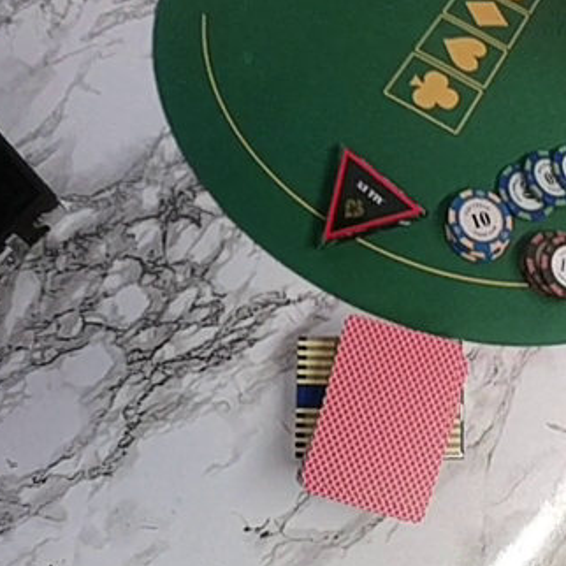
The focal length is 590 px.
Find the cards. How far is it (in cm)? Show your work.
Pixel: (384, 415)
Edges: (360, 507), (412, 332)
Apparent size = √((412 - 360)² + (507 - 332)²) = 183 px
True size ≈ 9.2 cm
Distance = focal length × true size / apparent size = 590 × 9.2 / 183 = 29.7 cm
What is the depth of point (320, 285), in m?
0.341
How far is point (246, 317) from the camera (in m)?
0.338
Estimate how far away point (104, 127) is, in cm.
36.7
